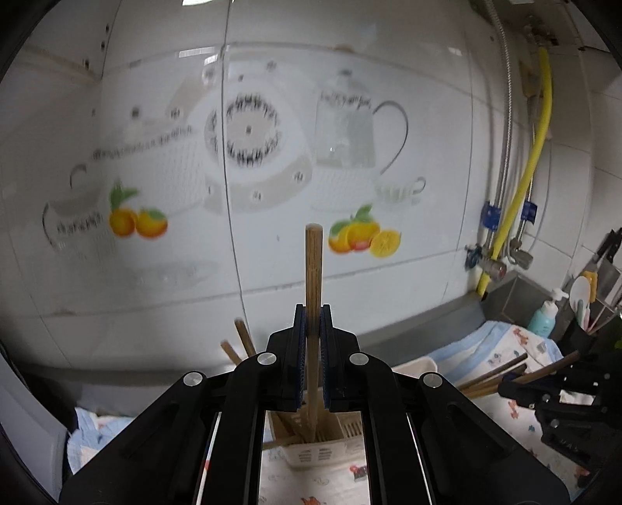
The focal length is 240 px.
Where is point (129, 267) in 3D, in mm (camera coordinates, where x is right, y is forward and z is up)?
(-189, 192, -17)

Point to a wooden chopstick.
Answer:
(313, 272)

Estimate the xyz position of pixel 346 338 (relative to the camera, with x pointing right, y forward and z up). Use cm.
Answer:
(1.3, 9.4, -3.6)

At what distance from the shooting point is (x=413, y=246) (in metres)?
0.305

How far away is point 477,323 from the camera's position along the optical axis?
454mm

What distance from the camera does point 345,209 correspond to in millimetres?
249

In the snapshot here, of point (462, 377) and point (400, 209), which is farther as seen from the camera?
point (462, 377)

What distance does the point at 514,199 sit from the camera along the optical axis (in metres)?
0.310

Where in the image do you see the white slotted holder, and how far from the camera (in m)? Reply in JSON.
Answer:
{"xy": [323, 453], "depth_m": 0.189}

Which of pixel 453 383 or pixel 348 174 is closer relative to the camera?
pixel 348 174

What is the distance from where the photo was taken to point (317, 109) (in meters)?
0.197

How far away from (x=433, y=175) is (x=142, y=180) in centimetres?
32.6

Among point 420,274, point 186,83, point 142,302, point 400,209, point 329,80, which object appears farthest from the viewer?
point 420,274

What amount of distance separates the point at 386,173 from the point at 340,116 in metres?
0.082

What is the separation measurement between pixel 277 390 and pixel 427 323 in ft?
1.173

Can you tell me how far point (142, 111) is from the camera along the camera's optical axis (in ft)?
0.466

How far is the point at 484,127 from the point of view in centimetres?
26.9

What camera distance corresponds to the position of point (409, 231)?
11.53 inches

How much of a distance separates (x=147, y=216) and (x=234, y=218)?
0.285 ft
